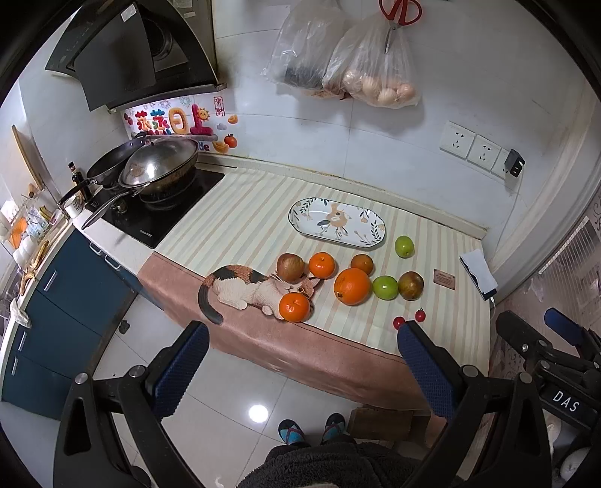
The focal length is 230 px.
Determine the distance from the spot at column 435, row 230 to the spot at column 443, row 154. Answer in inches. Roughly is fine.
Looks like 10 in.

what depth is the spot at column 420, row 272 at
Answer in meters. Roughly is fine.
I'd estimate 0.56 m.

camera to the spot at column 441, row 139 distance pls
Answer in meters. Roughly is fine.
The depth is 0.48 m.

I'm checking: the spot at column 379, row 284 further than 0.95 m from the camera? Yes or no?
No

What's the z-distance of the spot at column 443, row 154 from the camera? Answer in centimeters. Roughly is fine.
The depth is 51 cm.

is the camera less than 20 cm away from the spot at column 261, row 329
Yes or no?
No

